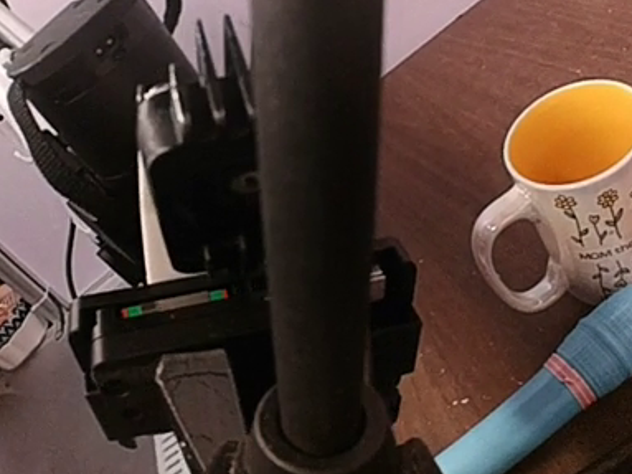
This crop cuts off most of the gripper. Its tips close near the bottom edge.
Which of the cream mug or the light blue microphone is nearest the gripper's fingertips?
The fingertips lie closer to one of the cream mug and the light blue microphone: the light blue microphone.

